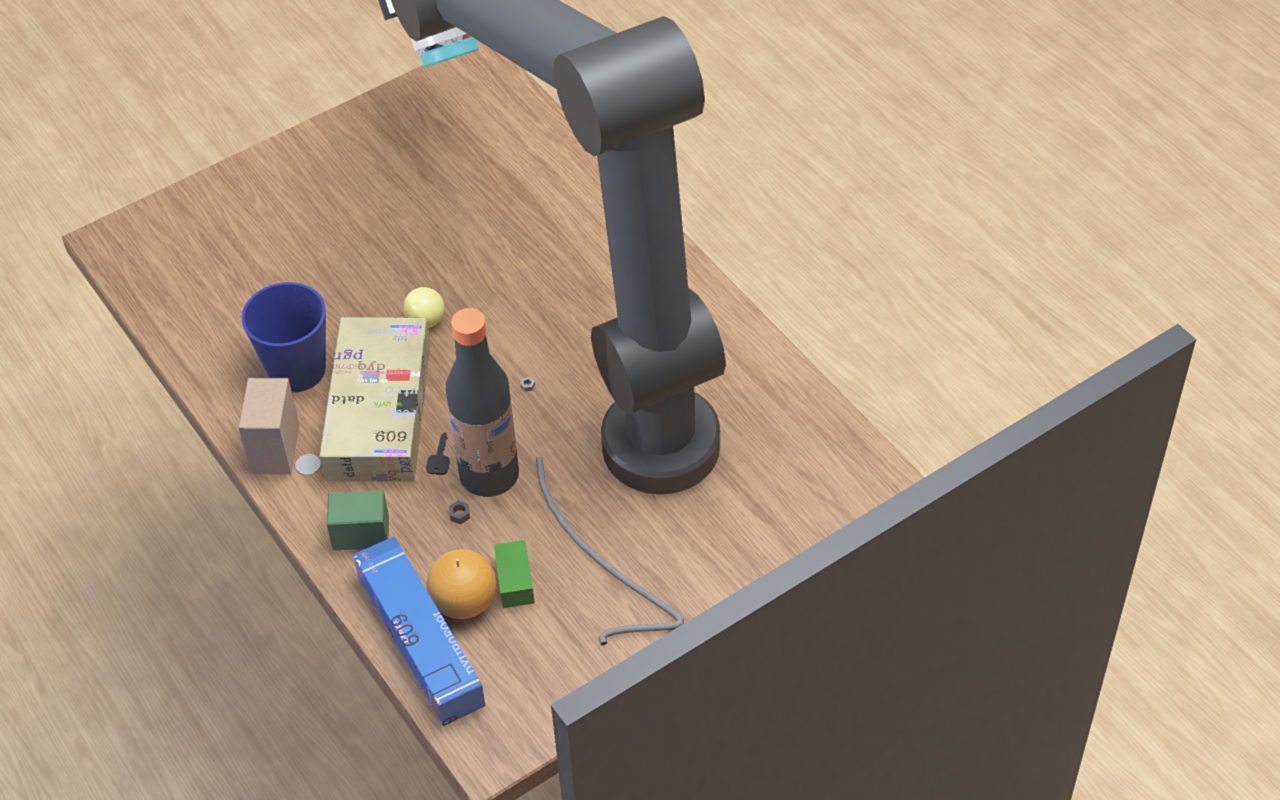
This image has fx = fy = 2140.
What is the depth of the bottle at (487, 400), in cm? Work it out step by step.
Actual size ≈ 5.9 cm
Endpoints: (448, 407), (510, 397)
Apparent size = √((510 - 448)² + (407 - 397)²) = 63 px
Depth = focal length · actual size / apparent size = 2140 · 5.9 / 63 = 200.4 cm
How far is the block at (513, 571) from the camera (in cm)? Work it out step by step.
Actual size ≈ 6.3 cm
Endpoints: (509, 542), (518, 605)
Apparent size = √((518 - 509)² + (605 - 542)²) = 64 px
Depth = focal length · actual size / apparent size = 2140 · 6.3 / 64 = 210.7 cm
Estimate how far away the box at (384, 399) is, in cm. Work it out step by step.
Actual size ≈ 9.6 cm
Endpoints: (329, 394), (423, 404)
Apparent size = √((423 - 329)² + (404 - 394)²) = 95 px
Depth = focal length · actual size / apparent size = 2140 · 9.6 / 95 = 216.3 cm
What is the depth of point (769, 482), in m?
2.107
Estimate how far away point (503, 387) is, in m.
2.004
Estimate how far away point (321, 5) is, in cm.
354.9
